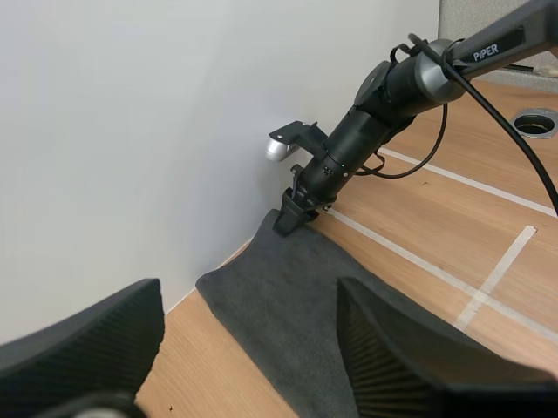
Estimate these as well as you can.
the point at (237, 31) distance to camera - 37.7 centimeters
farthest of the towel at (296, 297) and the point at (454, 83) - the towel at (296, 297)
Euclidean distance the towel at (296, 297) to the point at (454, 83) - 30.4 centimeters
